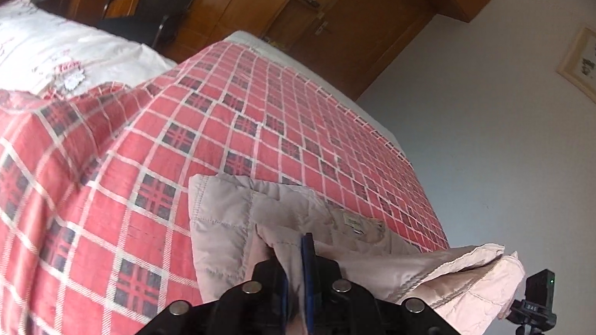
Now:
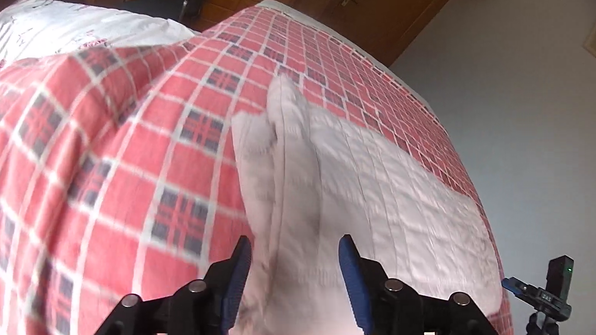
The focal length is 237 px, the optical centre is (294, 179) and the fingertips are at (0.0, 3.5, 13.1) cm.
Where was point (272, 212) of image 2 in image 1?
[220, 285]
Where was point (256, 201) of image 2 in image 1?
[206, 274]
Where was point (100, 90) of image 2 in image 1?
[62, 152]
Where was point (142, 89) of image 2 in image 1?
[103, 143]
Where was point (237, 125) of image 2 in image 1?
[190, 191]
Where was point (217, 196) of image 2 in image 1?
[169, 266]
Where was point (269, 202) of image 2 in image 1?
[218, 275]
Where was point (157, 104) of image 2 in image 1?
[115, 167]
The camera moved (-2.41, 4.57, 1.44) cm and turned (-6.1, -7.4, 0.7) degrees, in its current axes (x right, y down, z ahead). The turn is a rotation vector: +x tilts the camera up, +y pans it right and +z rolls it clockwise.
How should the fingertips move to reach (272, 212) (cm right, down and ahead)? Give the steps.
In image 1: (220, 285)
Lens distortion: too large to triangulate
Depth: about 20.1 cm
Right of the camera = (x - centre x) * depth / focal length = (272 - 294) * 20.1 / 237 = -1.9 cm
Down from the camera = (y - centre y) * depth / focal length = (212 - 179) * 20.1 / 237 = 2.8 cm
From the fingertips = (right, down, depth) - fingertips = (-1.9, 2.8, 20.1) - (0.0, 3.5, 13.1) = (-1.9, -0.7, 7.0) cm
Between the fingers? no
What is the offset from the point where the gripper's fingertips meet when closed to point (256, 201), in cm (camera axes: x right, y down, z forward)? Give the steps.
In image 1: (206, 274)
Lens distortion: too large to triangulate
Depth: about 20.3 cm
Right of the camera = (x - centre x) * depth / focal length = (256 - 294) * 20.3 / 237 = -3.3 cm
Down from the camera = (y - centre y) * depth / focal length = (201 - 179) * 20.3 / 237 = 1.9 cm
From the fingertips = (right, down, depth) - fingertips = (-3.3, 1.9, 20.3) - (0.0, 3.5, 13.1) = (-3.3, -1.6, 7.2) cm
Between the fingers? no
